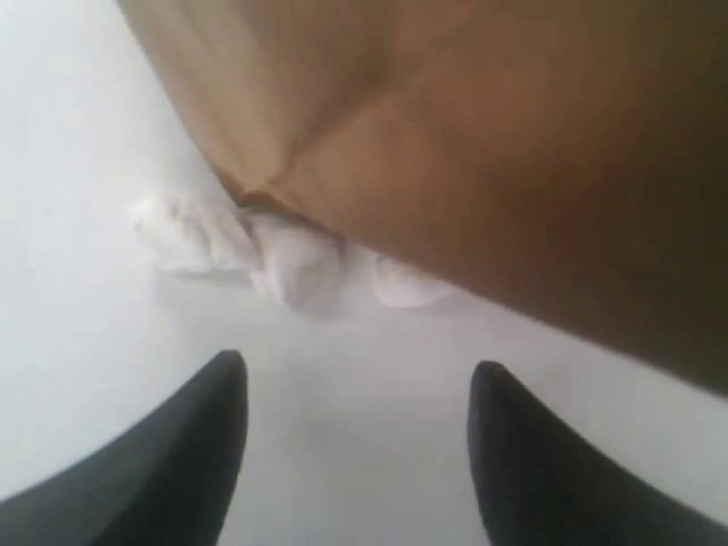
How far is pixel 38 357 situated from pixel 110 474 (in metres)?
0.078

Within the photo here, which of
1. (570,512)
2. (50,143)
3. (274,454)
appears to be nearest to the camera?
(570,512)

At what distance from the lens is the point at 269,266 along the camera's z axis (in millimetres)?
142

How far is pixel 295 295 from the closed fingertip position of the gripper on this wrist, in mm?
36

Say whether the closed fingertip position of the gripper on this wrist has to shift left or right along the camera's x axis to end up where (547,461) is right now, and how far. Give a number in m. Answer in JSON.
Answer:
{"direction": "right", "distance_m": 0.027}

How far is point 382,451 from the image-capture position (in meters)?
0.157

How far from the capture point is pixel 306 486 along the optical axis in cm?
15.4

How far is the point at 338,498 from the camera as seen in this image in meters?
0.156

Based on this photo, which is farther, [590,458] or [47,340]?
[47,340]

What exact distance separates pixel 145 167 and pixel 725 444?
0.193 m

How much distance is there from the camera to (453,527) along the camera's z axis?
165 mm

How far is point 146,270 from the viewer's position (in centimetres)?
13.7

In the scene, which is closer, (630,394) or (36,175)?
(36,175)

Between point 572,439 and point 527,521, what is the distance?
0.046ft

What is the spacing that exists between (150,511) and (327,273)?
8.5 centimetres

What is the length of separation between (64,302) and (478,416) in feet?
0.323

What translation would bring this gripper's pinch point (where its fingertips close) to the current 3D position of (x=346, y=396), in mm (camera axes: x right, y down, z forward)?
(-4, 8, 32)

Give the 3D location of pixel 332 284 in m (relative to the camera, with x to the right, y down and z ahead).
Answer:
(-0.008, 0.009, 0.147)

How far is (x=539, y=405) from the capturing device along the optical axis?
0.322ft

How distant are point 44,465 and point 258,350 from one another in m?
0.058

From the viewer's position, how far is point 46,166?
0.129m

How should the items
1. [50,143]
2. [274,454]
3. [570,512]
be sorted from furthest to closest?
[274,454] → [50,143] → [570,512]

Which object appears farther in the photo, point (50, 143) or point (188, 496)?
point (50, 143)

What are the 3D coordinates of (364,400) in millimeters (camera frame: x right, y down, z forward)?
(1, 42, 154)

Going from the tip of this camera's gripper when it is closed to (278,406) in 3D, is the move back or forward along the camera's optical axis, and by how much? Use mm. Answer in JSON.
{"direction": "forward", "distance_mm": 29}

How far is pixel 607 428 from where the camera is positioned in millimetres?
171

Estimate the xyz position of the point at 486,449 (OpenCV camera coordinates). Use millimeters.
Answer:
(23, 38, 105)
